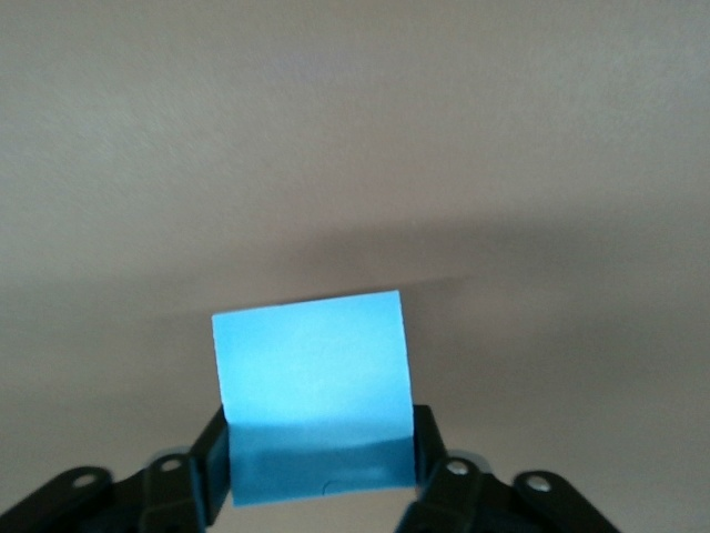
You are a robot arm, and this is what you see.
what is distance of the small light sky-blue matte cube at x=313, y=382 to the camera
Measure in inches.

About 5.6 in from the camera.

Is the spot at pixel x=617, y=360 nearer the camera than the spot at pixel x=304, y=39 is? Answer yes or no.

no

How much distance separates the camera from the spot at pixel x=411, y=200 (inches)?

Close to 7.4 in.

What's the distance between the spot at pixel x=411, y=200 and the spot at pixel x=251, y=270 (inches)?

I get 3.1 in.

The spot at pixel x=504, y=184 is less than 3 in from camera, true? Answer yes or no.

no

How far off is the spot at pixel x=251, y=270 from whoever took this picture (inches)?

About 7.6 in.

The spot at pixel x=300, y=132 is how far from the camera (inches)?

Its depth is about 7.2 in.

